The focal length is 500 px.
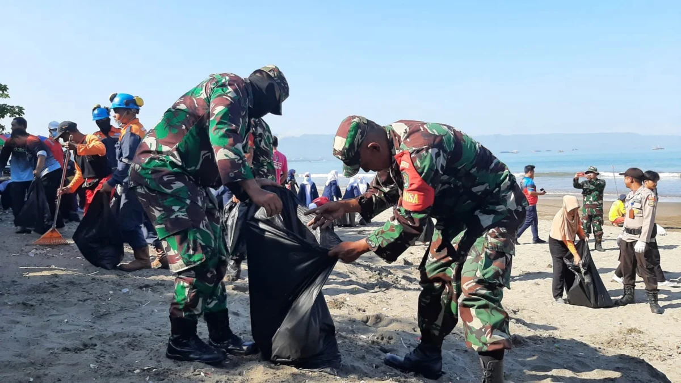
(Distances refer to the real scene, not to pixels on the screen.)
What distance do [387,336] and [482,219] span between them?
1.41 m

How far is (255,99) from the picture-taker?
2998 mm

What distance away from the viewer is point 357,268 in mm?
6832

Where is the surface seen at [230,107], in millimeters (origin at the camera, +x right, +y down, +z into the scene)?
(-599, -456, 2699)

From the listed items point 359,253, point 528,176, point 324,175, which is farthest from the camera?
point 324,175

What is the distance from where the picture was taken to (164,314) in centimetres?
398

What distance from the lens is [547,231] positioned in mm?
12930

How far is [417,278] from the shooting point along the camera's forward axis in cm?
710

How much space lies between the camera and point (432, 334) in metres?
3.29

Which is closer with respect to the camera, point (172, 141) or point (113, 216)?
point (172, 141)

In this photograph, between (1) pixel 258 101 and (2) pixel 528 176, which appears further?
(2) pixel 528 176

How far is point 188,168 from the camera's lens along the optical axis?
2.86 metres

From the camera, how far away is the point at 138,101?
18.1ft

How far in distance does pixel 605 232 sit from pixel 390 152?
11867 mm

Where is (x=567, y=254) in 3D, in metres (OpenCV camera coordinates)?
(2.90, 0.80, 6.34)

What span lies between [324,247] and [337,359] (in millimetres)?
670

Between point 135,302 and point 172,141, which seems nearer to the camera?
point 172,141

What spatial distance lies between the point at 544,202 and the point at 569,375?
19.8m

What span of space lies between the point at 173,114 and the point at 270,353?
4.97ft

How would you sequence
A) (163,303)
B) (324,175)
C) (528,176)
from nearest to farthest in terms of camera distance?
(163,303), (528,176), (324,175)

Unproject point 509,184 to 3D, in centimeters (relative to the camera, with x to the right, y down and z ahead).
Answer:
(101, -4, 299)

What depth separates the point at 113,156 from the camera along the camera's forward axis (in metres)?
6.06

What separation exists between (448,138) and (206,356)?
1.86 m
